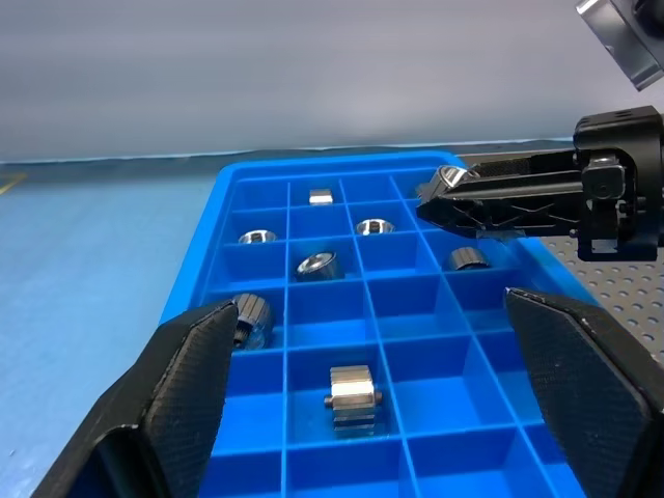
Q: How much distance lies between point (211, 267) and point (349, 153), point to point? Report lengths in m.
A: approx. 0.341 m
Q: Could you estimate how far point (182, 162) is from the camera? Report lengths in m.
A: approx. 0.534 m
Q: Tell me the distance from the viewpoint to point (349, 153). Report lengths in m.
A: approx. 0.561 m
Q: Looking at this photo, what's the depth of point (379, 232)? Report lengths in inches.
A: approx. 13.3 in
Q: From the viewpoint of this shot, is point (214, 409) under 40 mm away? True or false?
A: false
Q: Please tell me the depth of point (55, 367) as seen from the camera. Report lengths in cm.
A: approx. 25.9 cm
